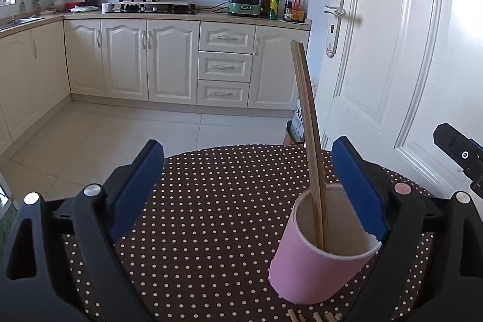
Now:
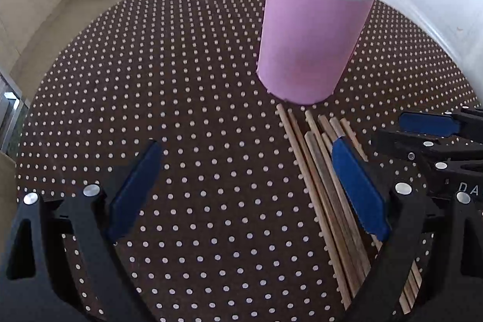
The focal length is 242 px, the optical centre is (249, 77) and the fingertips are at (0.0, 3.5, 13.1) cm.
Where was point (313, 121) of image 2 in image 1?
[320, 319]
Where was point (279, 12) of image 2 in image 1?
[298, 261]
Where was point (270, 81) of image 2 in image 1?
[282, 289]
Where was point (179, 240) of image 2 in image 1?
out of view
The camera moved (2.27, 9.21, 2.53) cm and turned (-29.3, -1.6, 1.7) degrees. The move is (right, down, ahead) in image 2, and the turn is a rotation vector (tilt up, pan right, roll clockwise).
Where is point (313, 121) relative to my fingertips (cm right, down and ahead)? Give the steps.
In image 1: (320, 319)
Lens distortion: too large to triangulate
Depth ≈ 18.5 cm
Right of the camera ≈ 5.1 cm
Down from the camera ≈ 3.5 cm
From the fingertips = (right, down, depth) - fingertips = (5.1, 3.5, 18.5) - (0.0, 3.5, 13.1) = (5.1, 0.0, 5.4) cm
Is that point where the fingertips would close? no
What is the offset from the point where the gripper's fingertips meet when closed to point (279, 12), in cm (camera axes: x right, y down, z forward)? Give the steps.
In image 1: (298, 261)
Lens distortion: too large to triangulate
Depth ≈ 15.4 cm
Right of the camera ≈ 2.0 cm
Down from the camera ≈ -4.3 cm
From the fingertips = (right, down, depth) - fingertips = (2.0, -4.3, 15.4) - (0.0, 3.5, 13.1) = (2.0, -7.8, 2.3) cm
Is that point where the fingertips would close? no
